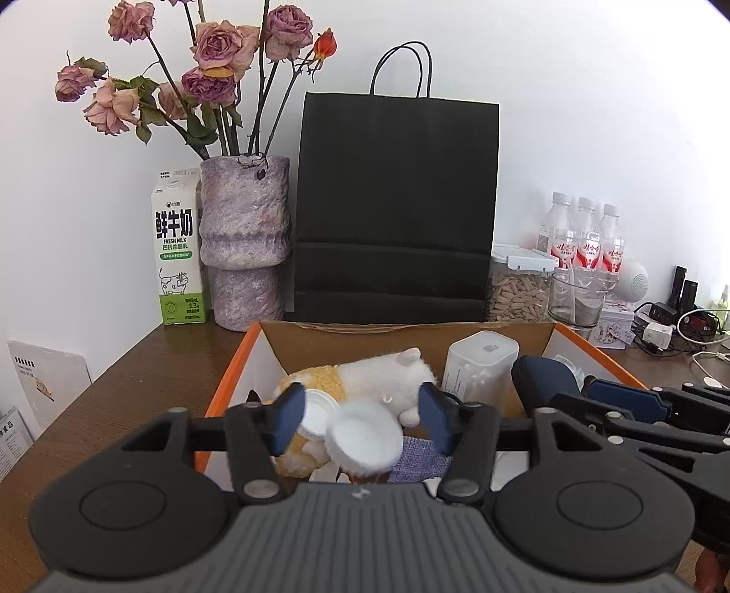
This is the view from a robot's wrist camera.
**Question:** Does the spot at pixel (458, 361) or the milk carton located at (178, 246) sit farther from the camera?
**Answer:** The milk carton located at (178, 246).

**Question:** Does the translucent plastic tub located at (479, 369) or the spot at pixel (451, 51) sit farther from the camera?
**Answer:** The spot at pixel (451, 51).

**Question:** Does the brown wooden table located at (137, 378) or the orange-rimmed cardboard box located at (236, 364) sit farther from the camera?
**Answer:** The brown wooden table.

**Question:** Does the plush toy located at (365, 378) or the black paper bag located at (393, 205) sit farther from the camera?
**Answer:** The black paper bag.

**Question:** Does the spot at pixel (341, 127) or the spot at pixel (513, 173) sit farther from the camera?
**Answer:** The spot at pixel (513, 173).

